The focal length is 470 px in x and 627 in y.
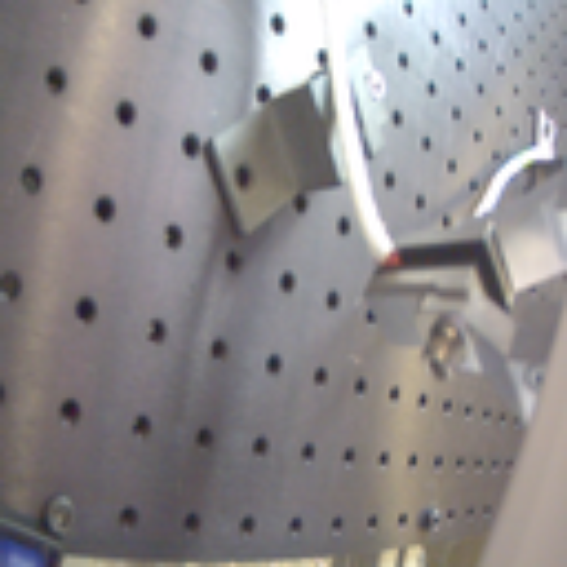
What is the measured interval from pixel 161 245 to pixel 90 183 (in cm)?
2.9

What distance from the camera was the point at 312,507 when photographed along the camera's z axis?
0.195 m

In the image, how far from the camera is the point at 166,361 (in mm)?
153

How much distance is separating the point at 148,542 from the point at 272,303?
0.082 meters

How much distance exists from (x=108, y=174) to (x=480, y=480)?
267 mm

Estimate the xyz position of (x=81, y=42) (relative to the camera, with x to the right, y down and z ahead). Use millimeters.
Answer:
(-65, -59, 131)

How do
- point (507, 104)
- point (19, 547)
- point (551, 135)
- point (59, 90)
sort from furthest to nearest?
1. point (551, 135)
2. point (507, 104)
3. point (59, 90)
4. point (19, 547)

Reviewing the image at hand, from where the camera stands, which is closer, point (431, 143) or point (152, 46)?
point (152, 46)

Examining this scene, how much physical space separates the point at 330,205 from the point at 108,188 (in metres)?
0.093

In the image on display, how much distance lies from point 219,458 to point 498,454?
22.1 centimetres

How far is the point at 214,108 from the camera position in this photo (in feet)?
0.527

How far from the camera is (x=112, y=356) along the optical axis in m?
0.142

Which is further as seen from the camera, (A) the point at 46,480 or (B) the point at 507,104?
(B) the point at 507,104

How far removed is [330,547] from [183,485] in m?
0.081

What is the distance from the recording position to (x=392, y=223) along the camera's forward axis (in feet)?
0.718

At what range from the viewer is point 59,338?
0.131 meters

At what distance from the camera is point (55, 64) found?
12.6 centimetres

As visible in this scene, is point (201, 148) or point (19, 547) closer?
point (19, 547)

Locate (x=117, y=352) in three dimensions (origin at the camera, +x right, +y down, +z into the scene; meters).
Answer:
(-0.055, 0.016, 0.143)

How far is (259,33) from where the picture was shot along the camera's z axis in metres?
0.170

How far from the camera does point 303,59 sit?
18.4 cm

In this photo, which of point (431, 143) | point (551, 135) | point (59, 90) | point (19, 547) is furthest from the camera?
point (551, 135)

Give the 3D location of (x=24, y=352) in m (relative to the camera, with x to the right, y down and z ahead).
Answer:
(-0.079, 0.015, 0.124)
